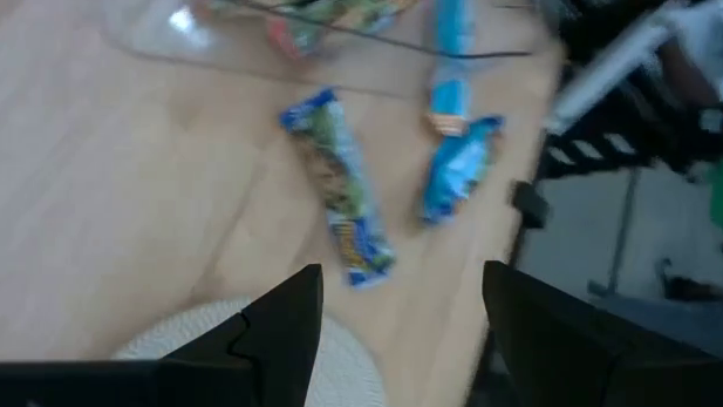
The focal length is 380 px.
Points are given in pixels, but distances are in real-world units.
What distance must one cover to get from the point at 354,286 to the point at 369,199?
0.063 meters

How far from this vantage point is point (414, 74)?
31.5 centimetres

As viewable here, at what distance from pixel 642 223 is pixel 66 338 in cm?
253.4

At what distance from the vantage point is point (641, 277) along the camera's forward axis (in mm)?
2010

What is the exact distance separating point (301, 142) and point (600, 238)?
2031mm

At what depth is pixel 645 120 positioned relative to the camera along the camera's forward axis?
474 millimetres

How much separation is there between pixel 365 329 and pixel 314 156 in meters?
0.127

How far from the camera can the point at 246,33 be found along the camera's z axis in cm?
24.7

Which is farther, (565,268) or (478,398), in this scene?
(565,268)

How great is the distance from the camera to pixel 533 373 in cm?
8.0

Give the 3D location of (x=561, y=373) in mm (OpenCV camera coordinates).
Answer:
(38, 32, 70)

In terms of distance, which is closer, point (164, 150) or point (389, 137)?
point (164, 150)

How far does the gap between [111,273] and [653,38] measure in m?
0.478

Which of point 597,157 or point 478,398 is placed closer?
point 478,398

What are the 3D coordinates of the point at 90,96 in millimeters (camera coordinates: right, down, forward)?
(-144, -57, 203)

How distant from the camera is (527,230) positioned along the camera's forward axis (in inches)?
14.53

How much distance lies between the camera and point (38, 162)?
0.621 ft

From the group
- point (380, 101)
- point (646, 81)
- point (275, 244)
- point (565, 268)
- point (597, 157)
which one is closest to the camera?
point (275, 244)

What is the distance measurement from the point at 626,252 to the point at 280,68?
2.259 m

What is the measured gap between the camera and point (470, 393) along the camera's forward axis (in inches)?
12.39

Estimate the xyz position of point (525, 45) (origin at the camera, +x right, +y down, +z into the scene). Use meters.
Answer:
(0.170, -0.164, 0.391)

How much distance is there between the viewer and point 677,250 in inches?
87.95

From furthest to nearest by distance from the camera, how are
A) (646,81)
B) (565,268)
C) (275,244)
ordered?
(565,268) → (646,81) → (275,244)
